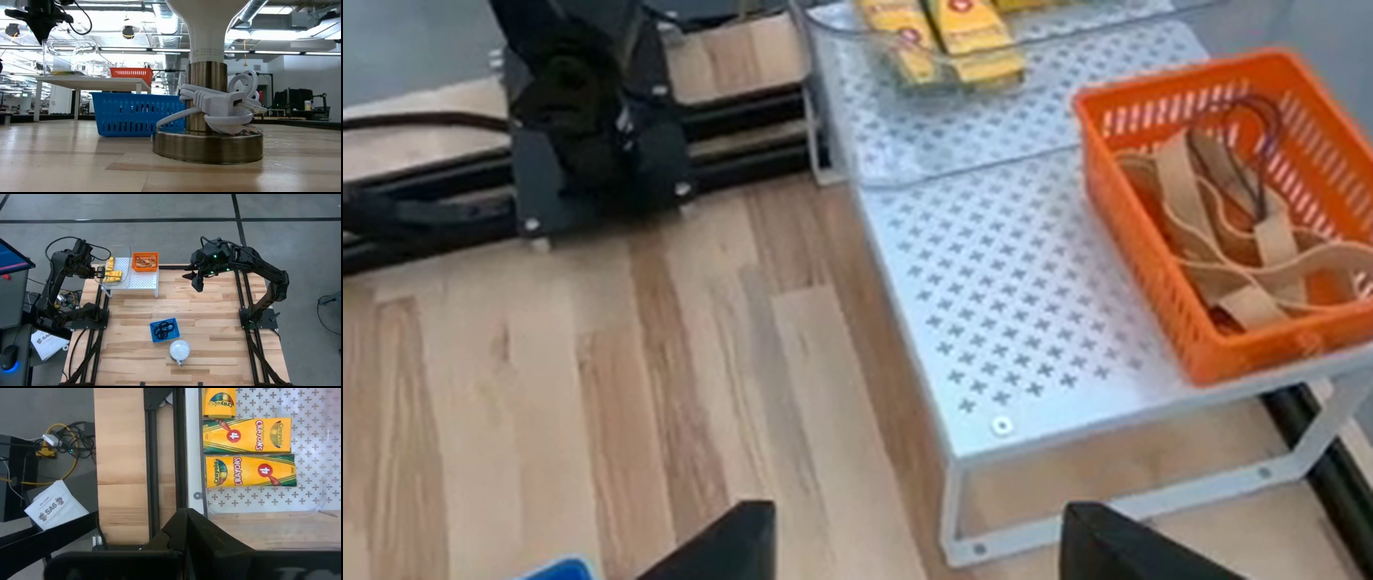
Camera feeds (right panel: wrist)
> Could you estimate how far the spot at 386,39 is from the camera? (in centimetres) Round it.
217 cm
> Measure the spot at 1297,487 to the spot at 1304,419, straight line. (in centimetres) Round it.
4 cm
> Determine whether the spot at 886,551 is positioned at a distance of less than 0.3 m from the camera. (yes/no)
no
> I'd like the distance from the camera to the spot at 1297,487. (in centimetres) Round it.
55 cm
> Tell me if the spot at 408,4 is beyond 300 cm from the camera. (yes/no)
no
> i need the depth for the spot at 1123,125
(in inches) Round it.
19 in
